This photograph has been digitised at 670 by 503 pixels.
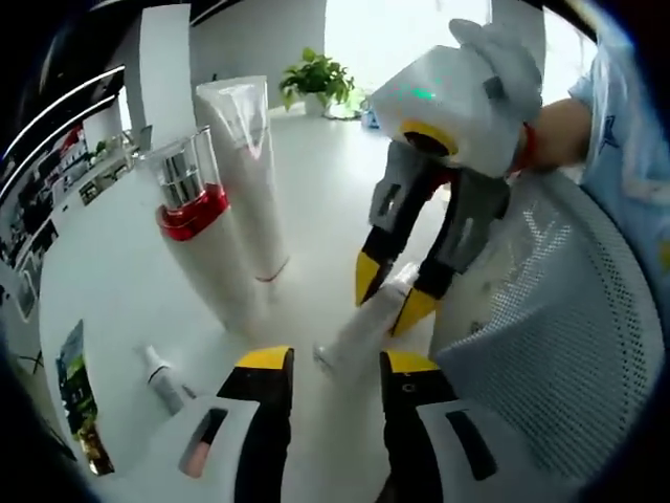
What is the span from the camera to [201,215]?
9.4 centimetres

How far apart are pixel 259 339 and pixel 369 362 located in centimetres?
9.5

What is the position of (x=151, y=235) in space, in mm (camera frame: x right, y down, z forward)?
(-319, -27, 276)

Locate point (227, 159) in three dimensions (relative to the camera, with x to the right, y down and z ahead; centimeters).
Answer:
(-6.2, -5.1, 10.5)

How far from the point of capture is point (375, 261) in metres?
0.161

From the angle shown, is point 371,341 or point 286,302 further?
point 286,302

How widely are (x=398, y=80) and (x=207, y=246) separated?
12.2cm

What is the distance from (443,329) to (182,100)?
3147mm

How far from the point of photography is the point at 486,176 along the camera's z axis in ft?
0.345

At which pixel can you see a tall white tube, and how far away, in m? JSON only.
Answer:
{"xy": [245, 178], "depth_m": 0.120}

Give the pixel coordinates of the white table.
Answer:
(105, 283)

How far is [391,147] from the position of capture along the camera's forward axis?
0.466ft

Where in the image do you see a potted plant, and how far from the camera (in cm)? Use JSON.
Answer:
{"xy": [314, 79], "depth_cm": 82.5}

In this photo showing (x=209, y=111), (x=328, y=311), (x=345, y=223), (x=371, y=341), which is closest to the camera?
(x=209, y=111)

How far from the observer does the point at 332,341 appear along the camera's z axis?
172mm

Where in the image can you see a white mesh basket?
(565,346)

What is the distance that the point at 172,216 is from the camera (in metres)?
0.088

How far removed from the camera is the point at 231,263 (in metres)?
0.122

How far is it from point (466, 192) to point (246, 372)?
0.148 meters

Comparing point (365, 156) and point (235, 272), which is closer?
point (235, 272)

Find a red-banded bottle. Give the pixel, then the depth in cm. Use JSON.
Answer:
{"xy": [188, 204], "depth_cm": 9.0}

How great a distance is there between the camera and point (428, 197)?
0.152 meters
